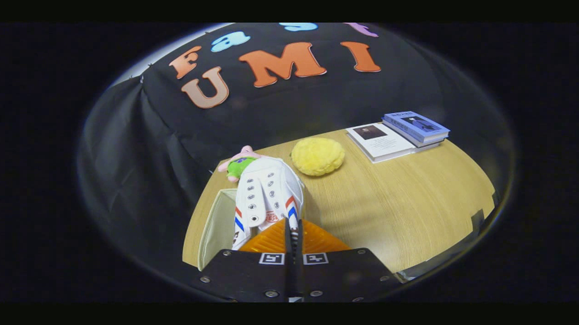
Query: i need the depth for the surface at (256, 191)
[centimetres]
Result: The depth is 13.1 centimetres.
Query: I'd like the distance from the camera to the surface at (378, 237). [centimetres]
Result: Around 17.9 centimetres.
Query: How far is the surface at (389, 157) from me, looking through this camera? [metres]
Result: The camera is 0.306 metres from the surface at (389, 157).
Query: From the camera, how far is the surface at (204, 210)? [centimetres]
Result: Approximately 35.1 centimetres.
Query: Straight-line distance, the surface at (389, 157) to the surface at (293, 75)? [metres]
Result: Somewhere around 0.470 metres.
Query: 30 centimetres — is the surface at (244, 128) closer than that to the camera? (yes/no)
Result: no
